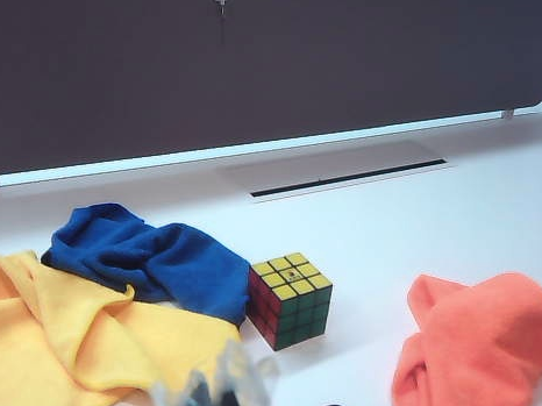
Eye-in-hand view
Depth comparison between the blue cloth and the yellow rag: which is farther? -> The blue cloth
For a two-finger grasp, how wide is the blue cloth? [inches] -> 3.0 in
